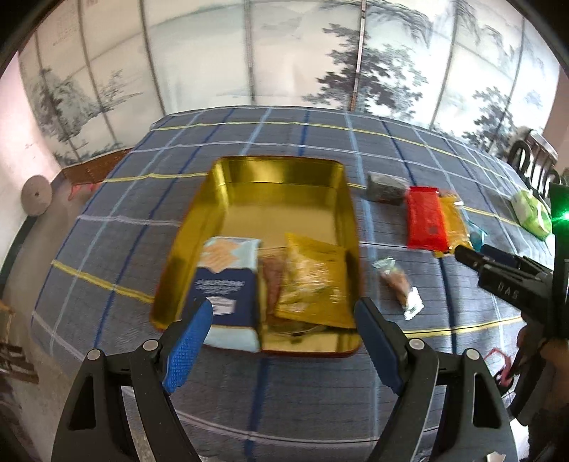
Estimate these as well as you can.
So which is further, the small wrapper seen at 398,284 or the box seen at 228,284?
The small wrapper
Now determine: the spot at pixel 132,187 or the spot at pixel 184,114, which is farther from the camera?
The spot at pixel 184,114
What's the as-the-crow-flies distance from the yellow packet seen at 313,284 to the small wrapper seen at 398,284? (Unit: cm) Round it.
~10 cm
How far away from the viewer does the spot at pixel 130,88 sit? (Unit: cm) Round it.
~76 cm
